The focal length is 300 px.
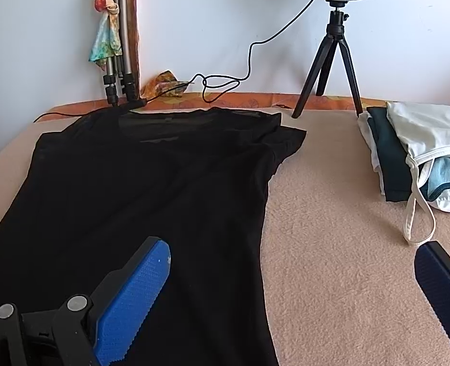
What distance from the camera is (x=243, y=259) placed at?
27.5cm

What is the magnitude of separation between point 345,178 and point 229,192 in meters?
0.153

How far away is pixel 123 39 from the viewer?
55.2 centimetres

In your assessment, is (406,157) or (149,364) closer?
(149,364)

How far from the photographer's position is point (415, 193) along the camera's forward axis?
0.903 feet

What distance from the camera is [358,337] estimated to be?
0.201 m

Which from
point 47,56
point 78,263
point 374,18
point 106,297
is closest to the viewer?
point 106,297

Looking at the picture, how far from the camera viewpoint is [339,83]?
59.1 centimetres

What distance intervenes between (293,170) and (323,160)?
0.053 metres

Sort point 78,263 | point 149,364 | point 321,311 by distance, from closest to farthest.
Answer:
1. point 149,364
2. point 321,311
3. point 78,263

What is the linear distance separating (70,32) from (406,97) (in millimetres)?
858

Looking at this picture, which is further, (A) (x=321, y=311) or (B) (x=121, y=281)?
(A) (x=321, y=311)

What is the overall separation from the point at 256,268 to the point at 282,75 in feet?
1.560

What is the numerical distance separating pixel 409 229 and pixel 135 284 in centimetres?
29.2

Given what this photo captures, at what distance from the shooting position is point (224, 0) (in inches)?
20.71

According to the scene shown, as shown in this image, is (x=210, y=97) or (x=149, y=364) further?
(x=210, y=97)

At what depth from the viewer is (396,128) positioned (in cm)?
35.8

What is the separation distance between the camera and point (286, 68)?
0.597 meters

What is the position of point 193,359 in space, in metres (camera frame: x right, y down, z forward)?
(-0.031, 0.138, 0.203)

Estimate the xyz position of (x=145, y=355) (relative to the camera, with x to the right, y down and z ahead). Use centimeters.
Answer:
(-7.2, 14.0, 20.7)

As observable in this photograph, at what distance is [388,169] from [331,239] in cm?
12.0

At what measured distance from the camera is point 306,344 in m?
0.205

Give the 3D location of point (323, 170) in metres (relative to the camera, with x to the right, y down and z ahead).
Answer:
(0.133, -0.017, 0.386)
